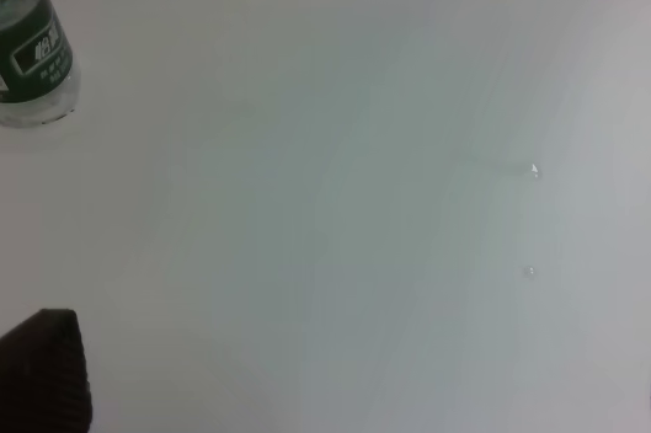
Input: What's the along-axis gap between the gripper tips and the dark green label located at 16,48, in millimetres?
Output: 289
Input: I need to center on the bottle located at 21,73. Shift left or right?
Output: left
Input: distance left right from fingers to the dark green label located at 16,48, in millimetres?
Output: left by 179
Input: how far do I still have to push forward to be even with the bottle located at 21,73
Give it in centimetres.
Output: 29.6
